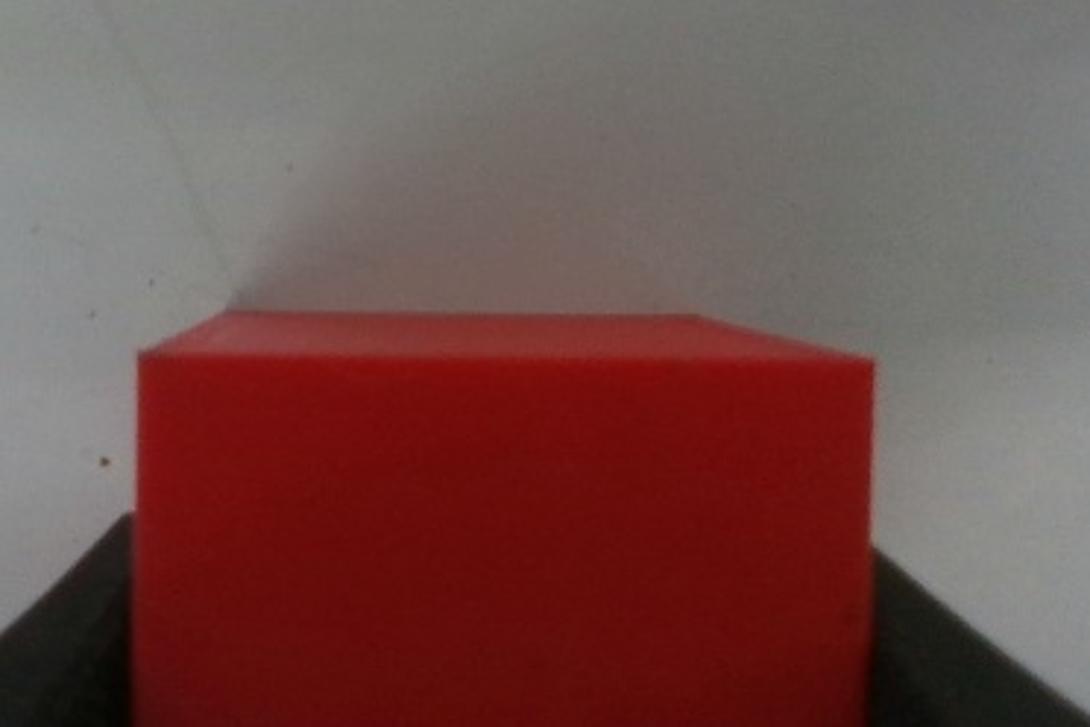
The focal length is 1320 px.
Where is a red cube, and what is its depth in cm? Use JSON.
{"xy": [502, 526], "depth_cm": 9.3}
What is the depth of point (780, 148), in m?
0.138
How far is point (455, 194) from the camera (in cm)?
13.7
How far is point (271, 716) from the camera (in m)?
0.093
